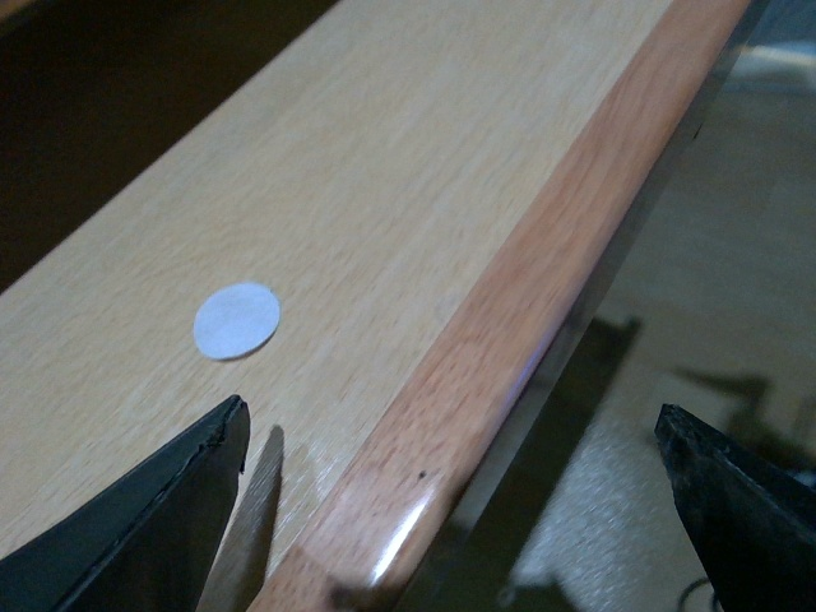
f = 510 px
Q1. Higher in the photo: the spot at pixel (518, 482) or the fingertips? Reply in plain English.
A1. The fingertips are higher in the photo.

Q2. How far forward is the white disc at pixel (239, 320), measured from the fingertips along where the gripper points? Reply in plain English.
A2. Depth-wise, along the approach, the white disc at pixel (239, 320) lies in front of the fingers by 4.4 centimetres.

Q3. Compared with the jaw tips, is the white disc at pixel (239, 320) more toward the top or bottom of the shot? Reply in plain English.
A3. The white disc at pixel (239, 320) is nearer the top of the shot than the jaw tips.

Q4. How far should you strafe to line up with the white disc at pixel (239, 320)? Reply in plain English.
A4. Centering the tool tip on the white disc at pixel (239, 320) calls for a sideways translation of 5.6 centimetres left.

